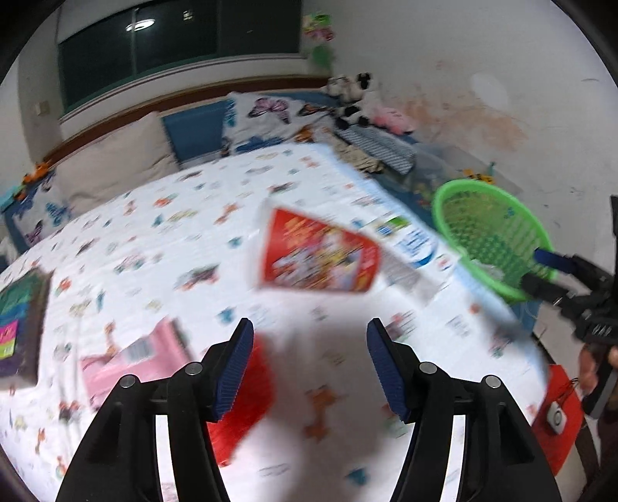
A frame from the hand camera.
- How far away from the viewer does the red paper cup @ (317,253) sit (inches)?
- 7.9 in
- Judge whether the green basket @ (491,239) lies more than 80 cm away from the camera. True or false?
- false
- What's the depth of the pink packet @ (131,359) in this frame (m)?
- 0.150 m
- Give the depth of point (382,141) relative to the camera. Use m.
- 1.023 m
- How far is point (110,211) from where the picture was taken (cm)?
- 34.8 cm
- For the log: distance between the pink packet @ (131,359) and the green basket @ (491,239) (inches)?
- 25.4 in
